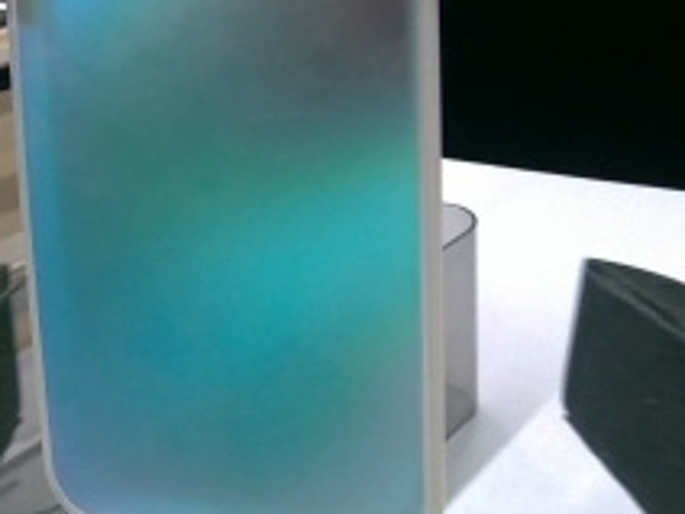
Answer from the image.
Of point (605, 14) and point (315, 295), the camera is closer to point (315, 295).
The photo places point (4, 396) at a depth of 10.3 centimetres.
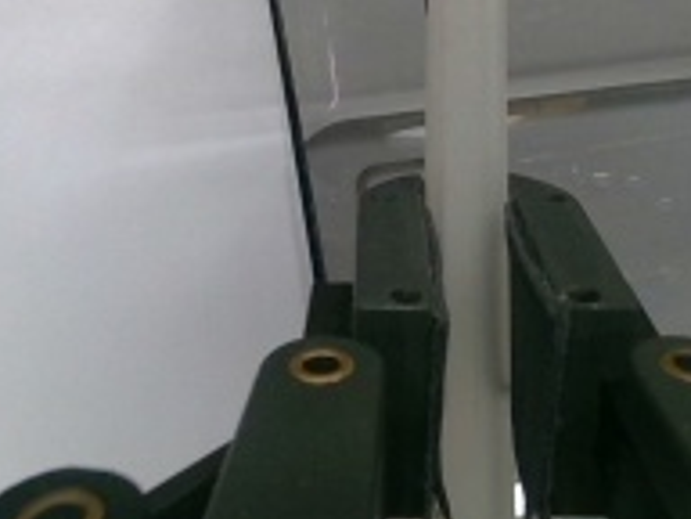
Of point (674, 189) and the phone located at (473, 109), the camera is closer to the phone located at (473, 109).
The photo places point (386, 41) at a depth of 25.5 centimetres.
